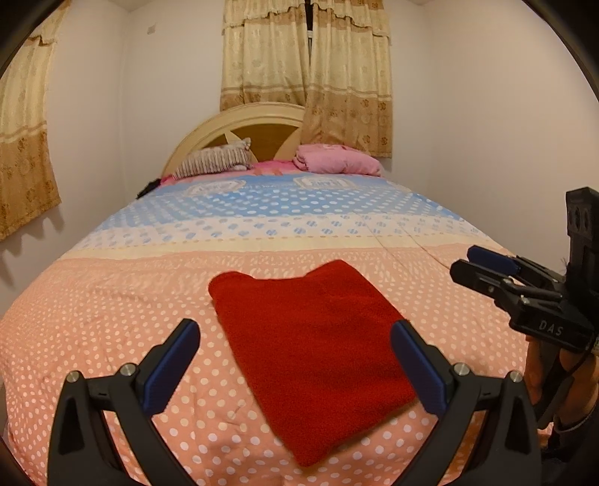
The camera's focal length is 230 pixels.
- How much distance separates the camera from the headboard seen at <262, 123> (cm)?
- The camera is 165.4 cm from the headboard seen at <262, 123>.
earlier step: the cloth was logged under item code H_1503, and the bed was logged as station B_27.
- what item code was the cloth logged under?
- H_1503
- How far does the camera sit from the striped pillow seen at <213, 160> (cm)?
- That's 152.6 cm.
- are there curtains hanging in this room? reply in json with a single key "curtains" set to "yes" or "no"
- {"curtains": "yes"}
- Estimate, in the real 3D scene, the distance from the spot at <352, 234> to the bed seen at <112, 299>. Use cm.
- It's about 58.0 cm.
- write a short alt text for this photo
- a folded red cloth lies on a polka-dot bedspread in front of a gripper.
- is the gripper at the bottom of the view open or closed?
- it's open
